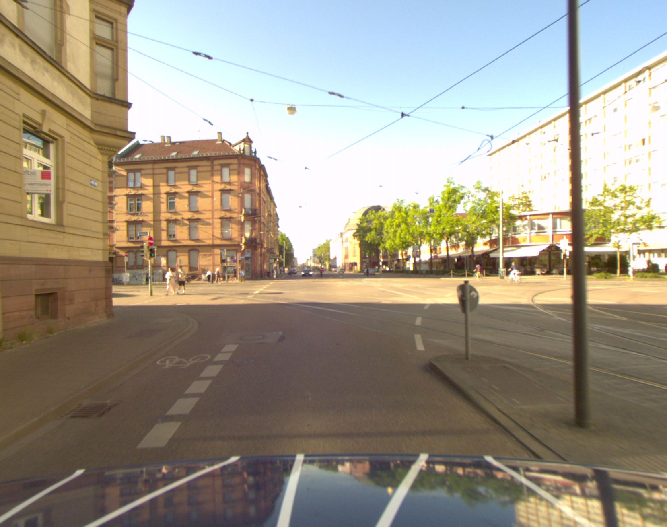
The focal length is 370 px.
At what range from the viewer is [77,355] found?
6730 millimetres

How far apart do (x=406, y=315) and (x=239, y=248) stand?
1408 inches

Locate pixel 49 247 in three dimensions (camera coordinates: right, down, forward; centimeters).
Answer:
(-658, -37, 790)

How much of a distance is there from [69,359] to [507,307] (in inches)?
716

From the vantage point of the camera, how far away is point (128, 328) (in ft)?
31.4

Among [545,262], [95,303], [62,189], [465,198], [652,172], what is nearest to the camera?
[62,189]

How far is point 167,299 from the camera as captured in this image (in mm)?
18801

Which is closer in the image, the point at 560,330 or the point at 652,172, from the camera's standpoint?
the point at 560,330

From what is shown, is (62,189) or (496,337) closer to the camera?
(62,189)

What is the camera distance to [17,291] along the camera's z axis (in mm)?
6825

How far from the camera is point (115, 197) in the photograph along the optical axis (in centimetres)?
4875

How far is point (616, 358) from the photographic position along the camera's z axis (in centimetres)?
804

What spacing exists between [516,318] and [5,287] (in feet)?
51.0

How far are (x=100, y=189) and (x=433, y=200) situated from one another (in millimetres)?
63293

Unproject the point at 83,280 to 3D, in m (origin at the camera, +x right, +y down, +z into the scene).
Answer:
(-6.60, 0.43, 9.07)

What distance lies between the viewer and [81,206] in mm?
9216

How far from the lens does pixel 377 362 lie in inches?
309

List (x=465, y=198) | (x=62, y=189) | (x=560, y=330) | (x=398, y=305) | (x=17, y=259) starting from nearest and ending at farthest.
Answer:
(x=17, y=259) < (x=62, y=189) < (x=560, y=330) < (x=398, y=305) < (x=465, y=198)

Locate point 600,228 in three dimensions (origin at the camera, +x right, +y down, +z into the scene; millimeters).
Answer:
(28097, -3677, 41891)

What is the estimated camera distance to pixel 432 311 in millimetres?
17907

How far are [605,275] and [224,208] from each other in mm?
49971

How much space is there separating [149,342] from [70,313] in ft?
7.76

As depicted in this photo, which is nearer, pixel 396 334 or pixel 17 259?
pixel 17 259
